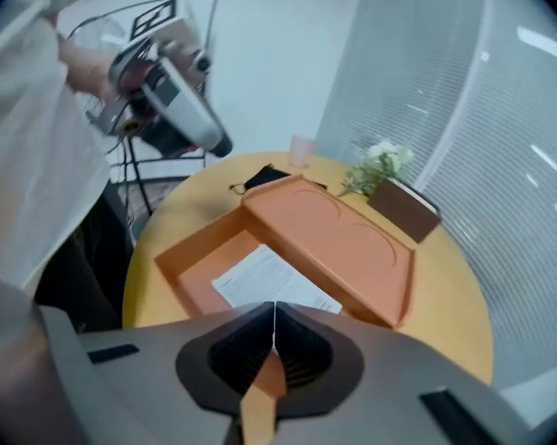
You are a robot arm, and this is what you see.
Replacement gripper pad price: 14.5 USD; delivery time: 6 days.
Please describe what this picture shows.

A gripper is positioned before a round yellow table holding an open orange-brown box with a printed paper inside, along with a plant, a cup and other small items, while a person at the left holds a handheld device.

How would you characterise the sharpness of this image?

The image is somewhat soft and blurry.

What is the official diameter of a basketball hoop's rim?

18 inches (about 46 cm)

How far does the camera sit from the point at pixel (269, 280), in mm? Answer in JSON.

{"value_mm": 176}

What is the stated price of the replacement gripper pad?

The replacement gripper pad costs 14.5 USD.

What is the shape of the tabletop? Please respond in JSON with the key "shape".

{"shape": "round"}

